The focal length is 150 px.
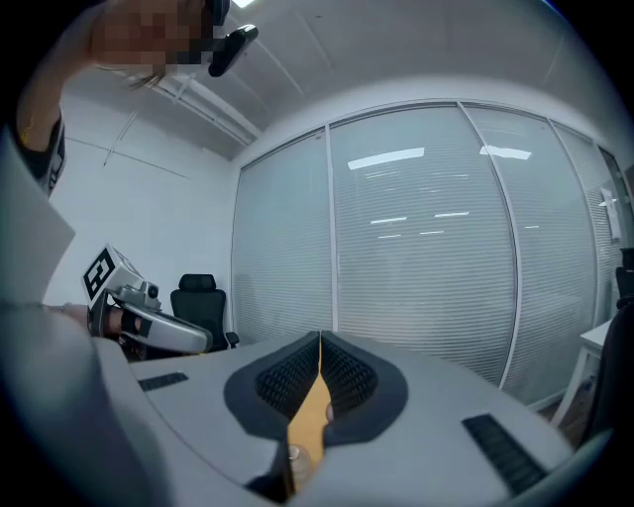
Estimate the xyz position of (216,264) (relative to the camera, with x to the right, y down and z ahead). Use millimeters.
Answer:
(-1124, 98, 1452)

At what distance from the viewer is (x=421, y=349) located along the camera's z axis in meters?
0.660

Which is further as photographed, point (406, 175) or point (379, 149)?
point (379, 149)

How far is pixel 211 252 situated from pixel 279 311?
1033 millimetres

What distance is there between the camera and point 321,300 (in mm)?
953

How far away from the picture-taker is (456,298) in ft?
2.013

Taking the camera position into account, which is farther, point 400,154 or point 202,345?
point 400,154

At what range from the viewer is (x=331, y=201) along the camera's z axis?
0.972m

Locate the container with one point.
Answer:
(292, 456)

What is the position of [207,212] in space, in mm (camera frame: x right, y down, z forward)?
(-1224, -478, 1387)

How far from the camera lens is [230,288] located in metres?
1.370

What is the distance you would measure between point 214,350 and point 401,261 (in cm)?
169.5

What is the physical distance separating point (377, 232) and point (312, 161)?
0.776 m

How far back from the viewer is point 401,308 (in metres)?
0.740

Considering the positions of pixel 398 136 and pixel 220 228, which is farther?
pixel 220 228

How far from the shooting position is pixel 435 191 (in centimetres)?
69.8

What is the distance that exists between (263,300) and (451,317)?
129.6 centimetres

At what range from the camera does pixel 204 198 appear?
135.7 centimetres
